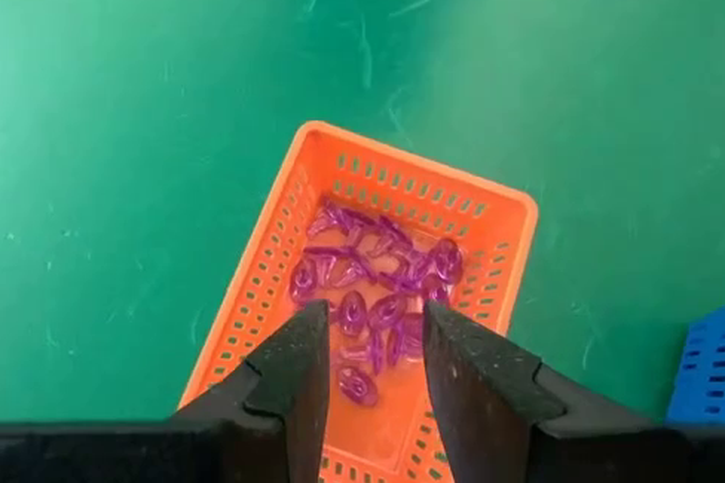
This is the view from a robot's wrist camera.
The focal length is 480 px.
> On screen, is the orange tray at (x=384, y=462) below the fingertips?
yes
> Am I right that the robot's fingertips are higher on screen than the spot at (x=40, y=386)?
yes
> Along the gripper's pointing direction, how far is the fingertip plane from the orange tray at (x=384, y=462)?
8.7 cm
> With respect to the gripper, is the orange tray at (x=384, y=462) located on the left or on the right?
right
